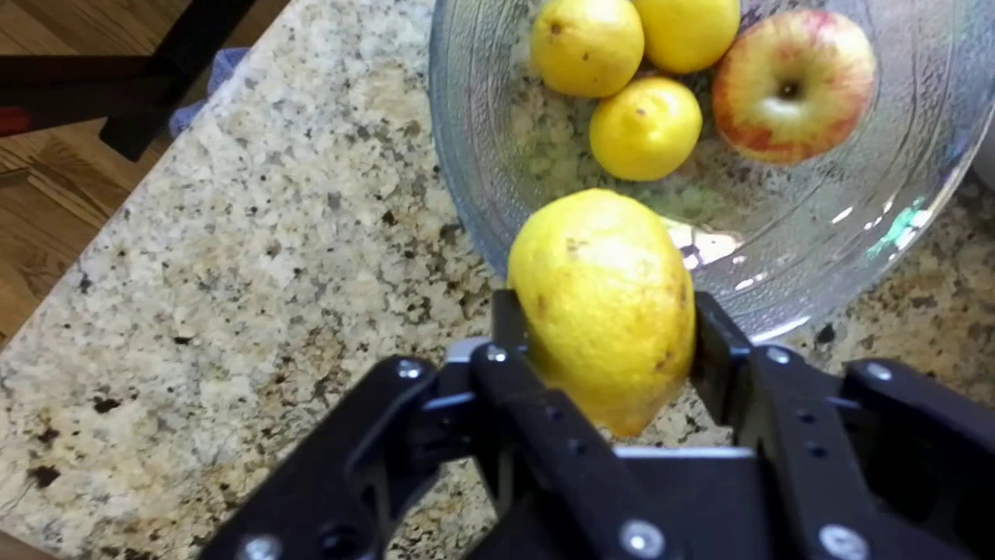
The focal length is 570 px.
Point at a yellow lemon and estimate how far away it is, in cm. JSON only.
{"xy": [647, 119], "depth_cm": 30.9}
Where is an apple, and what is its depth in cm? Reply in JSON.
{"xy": [793, 88], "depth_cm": 30.2}
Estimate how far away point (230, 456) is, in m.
0.434
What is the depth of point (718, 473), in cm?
9.2
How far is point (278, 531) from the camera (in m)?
0.077
